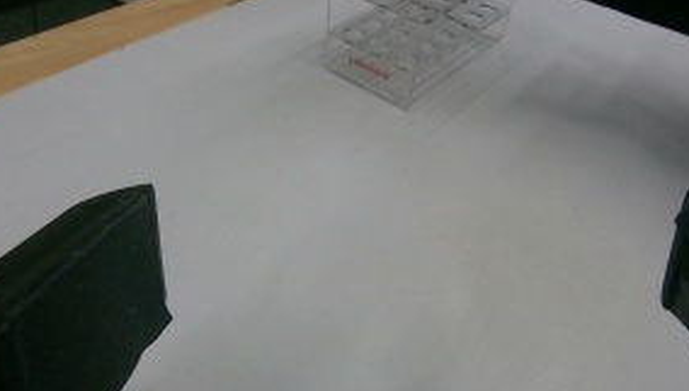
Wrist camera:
In this image, the depth of the point at (258, 331) is roughly 25.1 centimetres.
In this image, the depth of the point at (483, 367) is roughly 24.5 centimetres.
The scene depth at the point at (352, 149) is 34.9 centimetres.
The distance between the lens and the point at (418, 273) is 28.2 centimetres.
